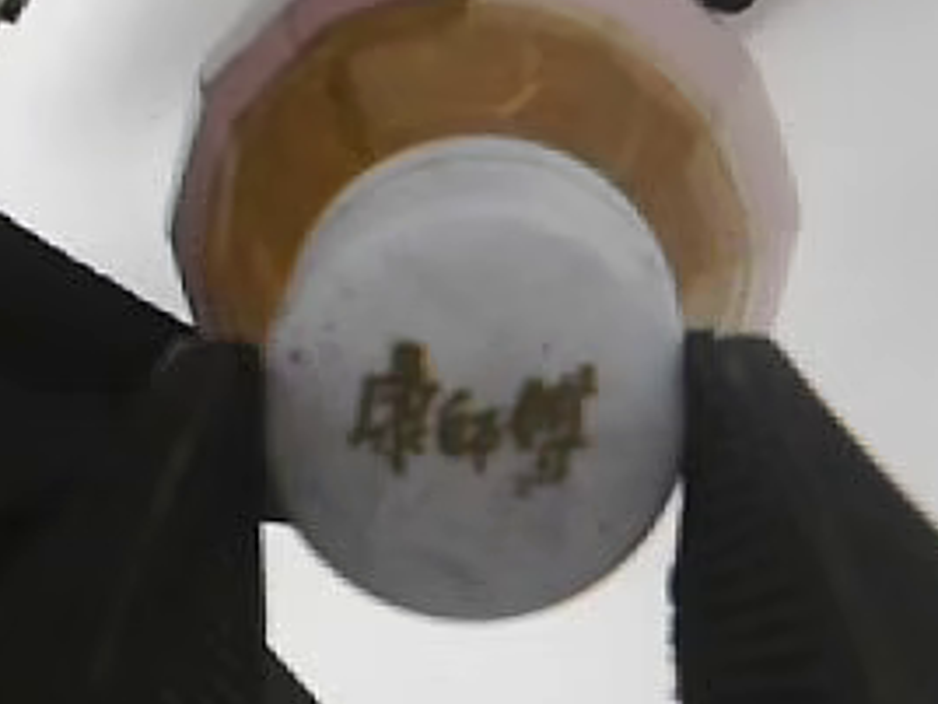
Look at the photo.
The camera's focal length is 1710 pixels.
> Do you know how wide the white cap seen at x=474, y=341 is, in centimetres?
2.6 cm or so.
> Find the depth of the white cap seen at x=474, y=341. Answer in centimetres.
Maybe 10.4 cm.
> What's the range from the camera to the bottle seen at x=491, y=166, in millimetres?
Estimated at 110 mm.
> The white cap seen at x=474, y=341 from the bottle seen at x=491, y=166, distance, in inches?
0.5 in
